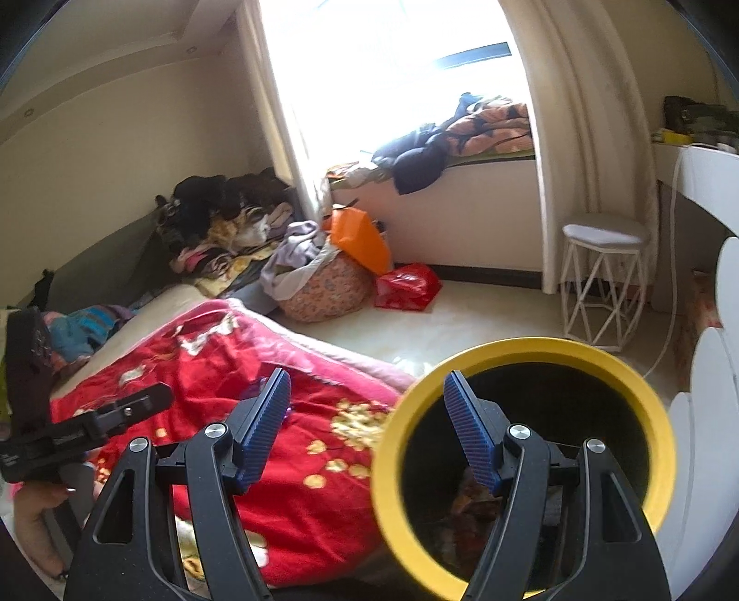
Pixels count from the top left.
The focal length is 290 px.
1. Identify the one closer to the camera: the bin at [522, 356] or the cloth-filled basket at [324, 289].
Going with the bin.
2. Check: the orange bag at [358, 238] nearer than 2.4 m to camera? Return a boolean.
true
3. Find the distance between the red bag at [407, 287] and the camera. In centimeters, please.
142.3 cm, roughly.
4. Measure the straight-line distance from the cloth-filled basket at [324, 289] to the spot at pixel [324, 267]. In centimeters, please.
I'd say 11.7 cm.
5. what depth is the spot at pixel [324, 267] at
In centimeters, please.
Around 142.3 cm.
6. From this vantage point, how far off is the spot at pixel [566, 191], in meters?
0.785 m.
